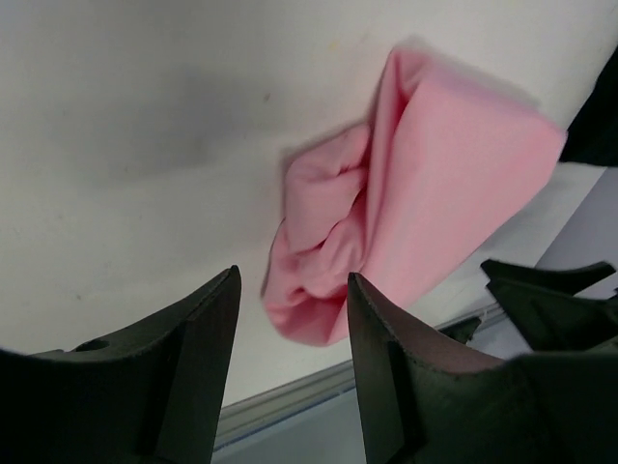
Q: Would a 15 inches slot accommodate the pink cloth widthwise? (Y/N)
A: Y
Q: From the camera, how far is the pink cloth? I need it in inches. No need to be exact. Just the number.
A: 9
